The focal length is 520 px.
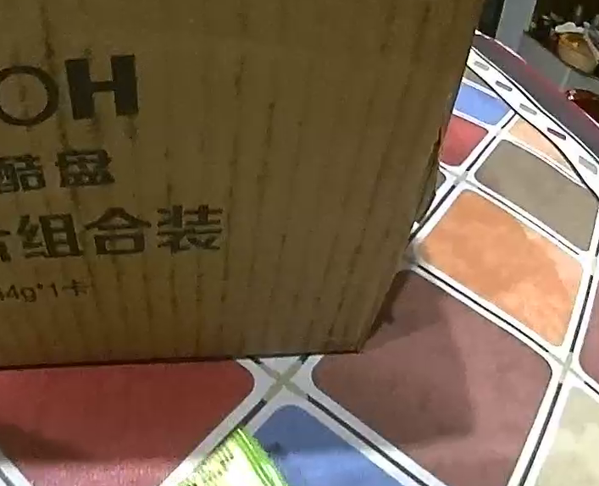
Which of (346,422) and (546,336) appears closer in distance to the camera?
(346,422)

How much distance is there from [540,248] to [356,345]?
0.408 feet

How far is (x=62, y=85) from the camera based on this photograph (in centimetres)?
8.4

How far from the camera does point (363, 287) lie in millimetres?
141

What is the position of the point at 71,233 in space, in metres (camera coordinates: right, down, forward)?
(-0.050, -0.004, 0.108)

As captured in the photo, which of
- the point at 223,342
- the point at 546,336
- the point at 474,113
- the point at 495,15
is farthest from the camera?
the point at 495,15

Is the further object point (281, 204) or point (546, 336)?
point (546, 336)

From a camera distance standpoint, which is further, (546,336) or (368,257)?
(546,336)

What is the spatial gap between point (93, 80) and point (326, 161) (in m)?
0.05

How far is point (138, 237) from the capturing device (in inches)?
4.47

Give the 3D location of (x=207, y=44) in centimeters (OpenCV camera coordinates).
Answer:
(-1.4, -3.5, 8.6)

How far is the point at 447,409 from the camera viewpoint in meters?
0.16

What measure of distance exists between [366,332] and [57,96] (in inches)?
4.35

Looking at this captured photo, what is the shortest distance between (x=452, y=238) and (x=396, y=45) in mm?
143

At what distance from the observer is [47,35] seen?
77mm

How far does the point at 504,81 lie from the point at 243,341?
14.44 inches

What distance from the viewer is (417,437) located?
0.481ft

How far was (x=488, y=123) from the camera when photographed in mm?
328

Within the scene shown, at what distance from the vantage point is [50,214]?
0.10 metres

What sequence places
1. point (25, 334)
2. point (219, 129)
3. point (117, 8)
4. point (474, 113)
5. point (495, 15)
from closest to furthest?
point (117, 8), point (219, 129), point (25, 334), point (474, 113), point (495, 15)

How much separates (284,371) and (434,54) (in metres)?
0.10

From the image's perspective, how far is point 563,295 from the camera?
0.21m

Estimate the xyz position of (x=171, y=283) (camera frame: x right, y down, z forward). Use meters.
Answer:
(-0.031, 0.010, 0.126)
